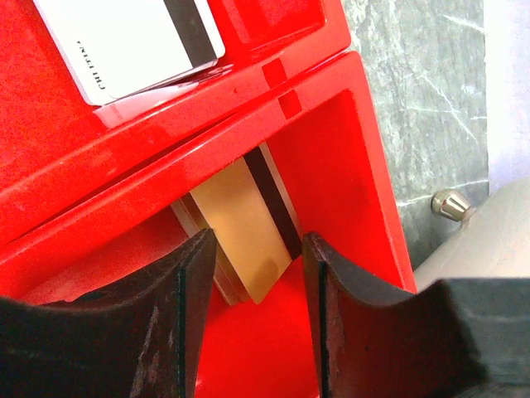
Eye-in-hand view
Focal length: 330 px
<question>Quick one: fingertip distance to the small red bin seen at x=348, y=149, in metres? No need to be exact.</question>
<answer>0.05 metres</answer>
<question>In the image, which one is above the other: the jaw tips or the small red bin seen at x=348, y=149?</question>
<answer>the small red bin seen at x=348, y=149</answer>
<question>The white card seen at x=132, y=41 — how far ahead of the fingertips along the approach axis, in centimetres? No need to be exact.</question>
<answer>4 centimetres</answer>
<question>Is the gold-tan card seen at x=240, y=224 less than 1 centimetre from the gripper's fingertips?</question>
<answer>no</answer>
